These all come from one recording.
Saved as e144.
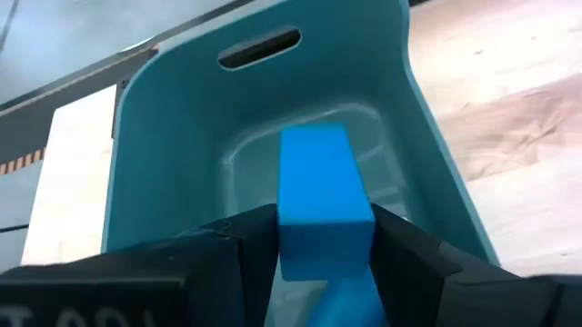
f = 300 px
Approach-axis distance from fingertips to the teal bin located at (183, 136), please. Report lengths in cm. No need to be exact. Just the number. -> 8
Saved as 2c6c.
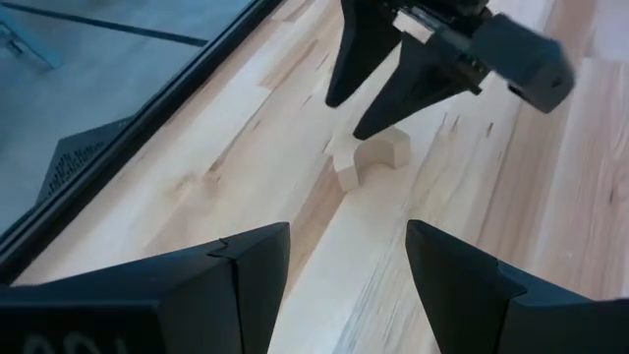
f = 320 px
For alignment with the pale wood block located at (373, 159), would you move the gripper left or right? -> right
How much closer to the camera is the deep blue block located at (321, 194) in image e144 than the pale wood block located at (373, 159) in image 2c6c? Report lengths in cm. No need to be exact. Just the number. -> 17
